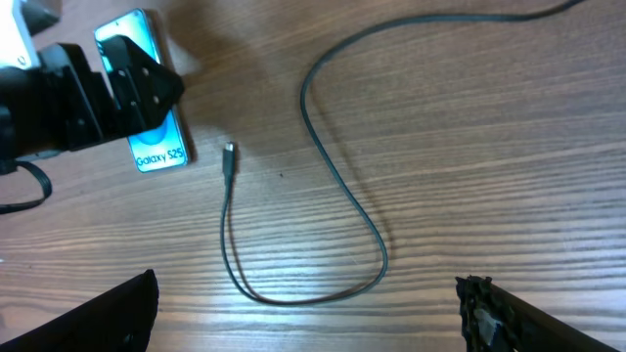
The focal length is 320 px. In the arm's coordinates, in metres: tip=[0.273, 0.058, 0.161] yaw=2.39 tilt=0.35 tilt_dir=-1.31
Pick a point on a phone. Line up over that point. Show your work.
Phone: pixel (157, 146)
Where the gripper would land: (375, 168)
Gap right in the picture ~ -0.208 m
Gap up in the picture ~ 0.009 m
Picture right, in the arm's axes = (cos(yaw), sin(yaw)) = (cos(2.39), sin(2.39)) = (-0.731, 0.683)
Picture up, in the arm's axes = (-sin(yaw), cos(yaw)) = (-0.683, -0.731)
Move = gap right * picture right + gap up * picture up = -0.208 * (-0.731, 0.683) + 0.009 * (-0.683, -0.731) = (0.146, -0.149) m
New position = tip + move = (0.273, 0.058) + (0.146, -0.149) = (0.419, -0.091) m
Length of the move = sqrt(0.146**2 + (-0.149)**2) = 0.209 m
Lined up before the move (within 0.02 m)? 0.209 >= 0.02, so no
